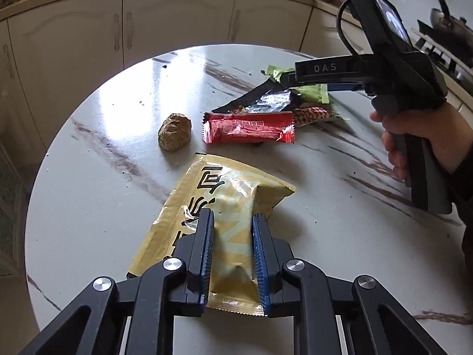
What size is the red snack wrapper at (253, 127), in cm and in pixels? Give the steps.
True span ≈ 8.0 cm
Opposite edges: (203, 128), (294, 127)
Span in pixels = √((294 - 203)² + (128 - 127)²) = 91 px
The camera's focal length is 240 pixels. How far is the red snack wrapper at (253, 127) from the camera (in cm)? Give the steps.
Distance from the camera = focal length × true span / span in pixels = 240 × 8.0 / 91 = 21.1 cm
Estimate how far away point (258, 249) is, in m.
0.096
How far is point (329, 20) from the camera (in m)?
0.917
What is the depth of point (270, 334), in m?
0.113
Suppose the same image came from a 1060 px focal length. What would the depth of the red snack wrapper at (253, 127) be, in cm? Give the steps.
Distance from the camera = focal length × true span / span in pixels = 1060 × 8.0 / 91 = 93.2 cm
